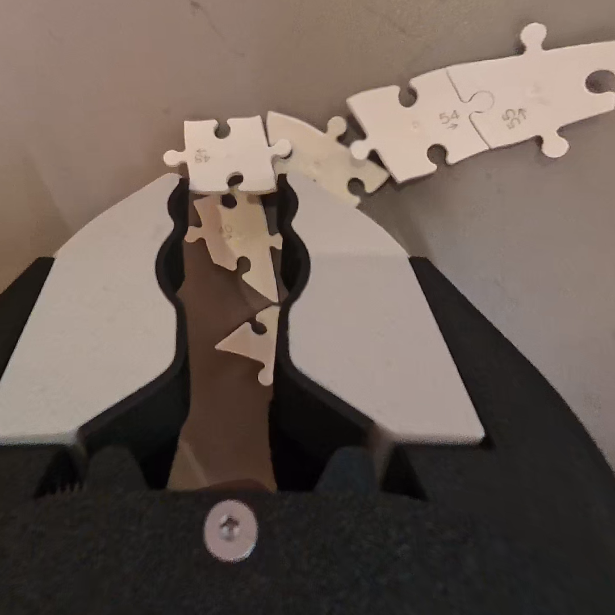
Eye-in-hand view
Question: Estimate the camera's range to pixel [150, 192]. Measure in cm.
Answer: Close to 10.6 centimetres.

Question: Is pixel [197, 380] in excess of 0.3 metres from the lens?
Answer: nope

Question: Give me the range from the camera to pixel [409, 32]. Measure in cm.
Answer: Approximately 12.1 centimetres.

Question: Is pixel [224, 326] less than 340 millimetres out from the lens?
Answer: yep

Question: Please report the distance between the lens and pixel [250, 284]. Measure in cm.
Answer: It's roughly 15.6 centimetres from the lens.

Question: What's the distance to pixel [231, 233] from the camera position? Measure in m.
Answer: Close to 0.152 metres.

